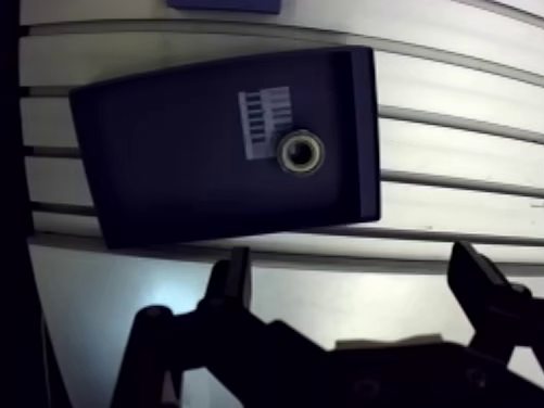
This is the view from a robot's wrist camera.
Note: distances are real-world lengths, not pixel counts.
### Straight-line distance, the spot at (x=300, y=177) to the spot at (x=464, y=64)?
Approximately 15.9 cm.

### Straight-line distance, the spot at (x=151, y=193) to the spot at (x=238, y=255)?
Approximately 17.9 cm.

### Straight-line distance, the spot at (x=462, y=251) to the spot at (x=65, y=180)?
Approximately 29.7 cm.

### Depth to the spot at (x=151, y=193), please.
Approximately 31.4 cm.

